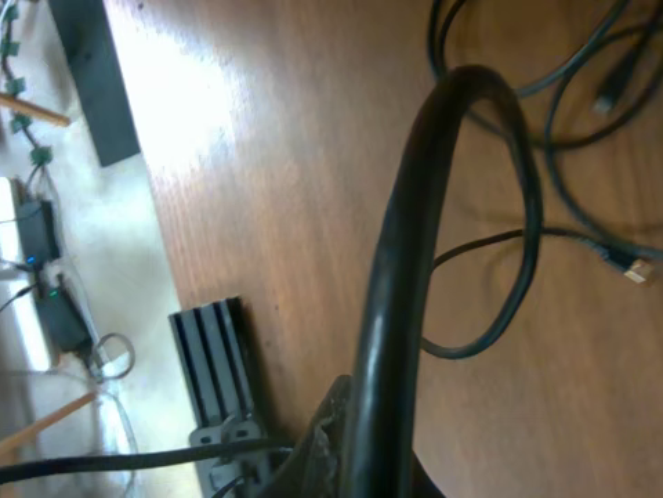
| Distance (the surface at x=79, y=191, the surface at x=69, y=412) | 72 cm |
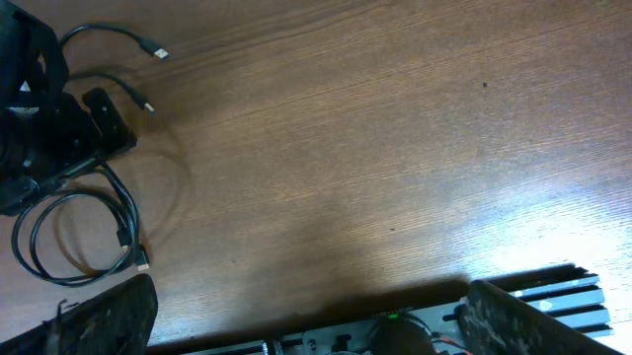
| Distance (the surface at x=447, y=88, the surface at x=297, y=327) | 32 cm |
